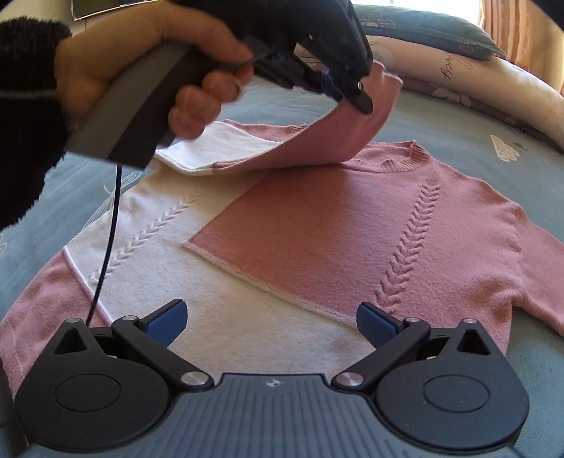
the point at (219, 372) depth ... 146 mm
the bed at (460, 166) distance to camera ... 290 mm
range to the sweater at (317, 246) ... 211 mm
